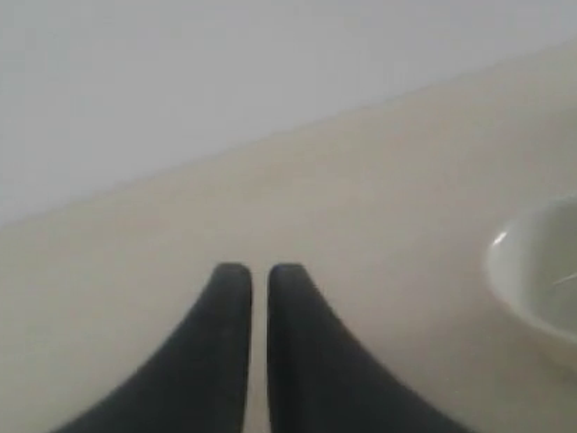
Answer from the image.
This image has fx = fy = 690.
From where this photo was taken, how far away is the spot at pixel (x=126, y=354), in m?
About 0.477 m.
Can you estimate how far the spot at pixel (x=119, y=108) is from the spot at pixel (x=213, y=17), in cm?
About 12.4 cm.
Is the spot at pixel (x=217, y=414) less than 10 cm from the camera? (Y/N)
Y.
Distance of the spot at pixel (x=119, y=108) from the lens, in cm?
About 64.4 cm.
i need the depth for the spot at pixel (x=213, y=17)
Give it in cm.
About 62.4 cm.
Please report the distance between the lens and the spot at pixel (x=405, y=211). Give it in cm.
About 51.6 cm.
